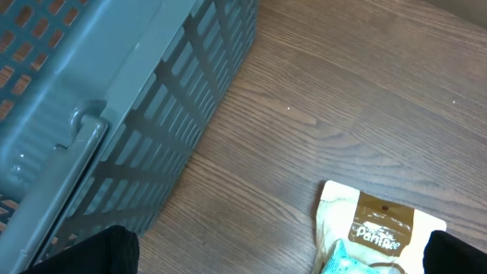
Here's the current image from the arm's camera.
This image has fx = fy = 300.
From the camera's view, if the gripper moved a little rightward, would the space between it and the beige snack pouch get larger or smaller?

Smaller

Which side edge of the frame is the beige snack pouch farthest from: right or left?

Left

